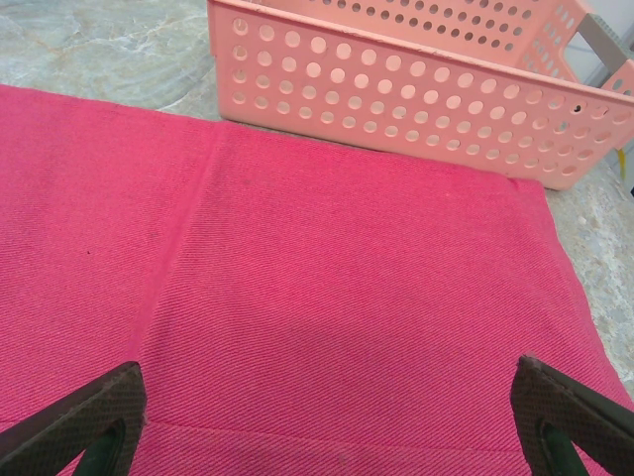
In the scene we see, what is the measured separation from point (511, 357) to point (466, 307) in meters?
0.033

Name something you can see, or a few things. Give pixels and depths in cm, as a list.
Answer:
- cloth [347,228]: 23.1 cm

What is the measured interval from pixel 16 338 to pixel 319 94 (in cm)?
20.0

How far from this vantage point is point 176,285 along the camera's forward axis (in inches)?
7.40

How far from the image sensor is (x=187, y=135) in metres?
0.254

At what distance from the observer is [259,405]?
0.160m

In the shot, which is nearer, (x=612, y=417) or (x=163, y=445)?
(x=612, y=417)

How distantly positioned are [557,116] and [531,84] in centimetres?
3.3

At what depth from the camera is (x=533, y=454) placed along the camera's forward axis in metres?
0.085

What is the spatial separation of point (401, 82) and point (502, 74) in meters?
0.057

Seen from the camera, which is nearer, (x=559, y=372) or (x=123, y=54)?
(x=559, y=372)

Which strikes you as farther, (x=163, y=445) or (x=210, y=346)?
(x=210, y=346)

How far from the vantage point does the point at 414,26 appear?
0.386 m

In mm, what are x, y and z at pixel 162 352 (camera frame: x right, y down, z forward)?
(-67, 48, 165)

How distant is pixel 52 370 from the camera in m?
0.155

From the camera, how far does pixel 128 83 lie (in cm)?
27.6

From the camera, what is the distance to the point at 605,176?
1.075 feet

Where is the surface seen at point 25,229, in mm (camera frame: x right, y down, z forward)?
(-146, -5, 190)
